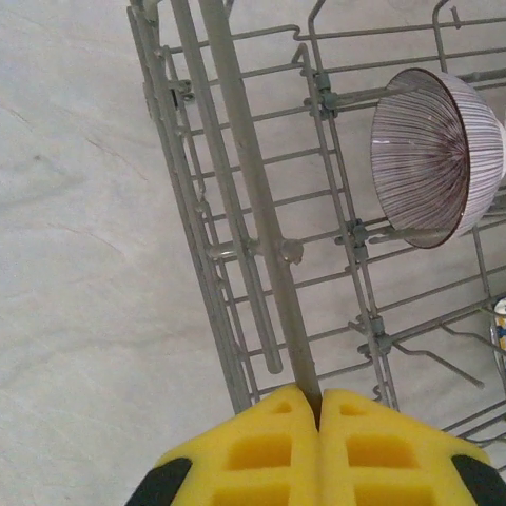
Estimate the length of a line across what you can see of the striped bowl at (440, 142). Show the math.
Actual size ≈ 9.6 cm
Opposite edges: (440, 73), (440, 245)
Size in pixels = 245 - 73 = 172 px
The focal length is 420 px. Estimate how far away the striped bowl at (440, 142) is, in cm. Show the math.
Distance = focal length · actual size / size in pixels = 420 · 9.6 / 172 = 23.4 cm
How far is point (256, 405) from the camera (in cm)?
8.0
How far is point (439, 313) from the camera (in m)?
0.371
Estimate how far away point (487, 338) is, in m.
0.385
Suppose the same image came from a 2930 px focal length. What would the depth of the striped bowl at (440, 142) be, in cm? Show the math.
Distance = focal length · actual size / size in pixels = 2930 · 9.6 / 172 = 163.5 cm
